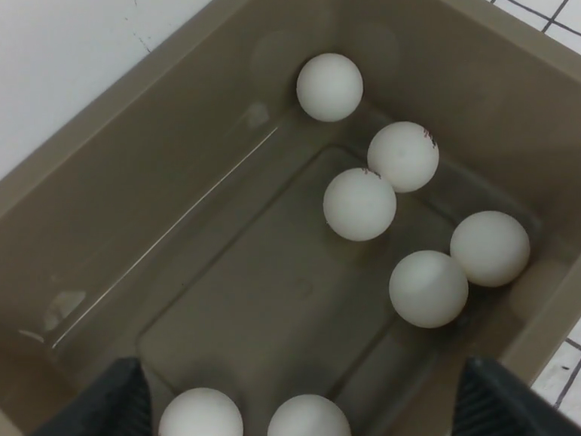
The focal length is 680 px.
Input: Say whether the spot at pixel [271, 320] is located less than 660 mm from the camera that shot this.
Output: yes
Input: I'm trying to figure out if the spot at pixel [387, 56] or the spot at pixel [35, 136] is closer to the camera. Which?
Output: the spot at pixel [35, 136]
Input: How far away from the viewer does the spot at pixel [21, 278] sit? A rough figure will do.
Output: ~334 mm
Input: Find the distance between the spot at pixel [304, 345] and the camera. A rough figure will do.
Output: ~374 mm
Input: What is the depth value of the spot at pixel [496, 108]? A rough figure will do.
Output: ~385 mm
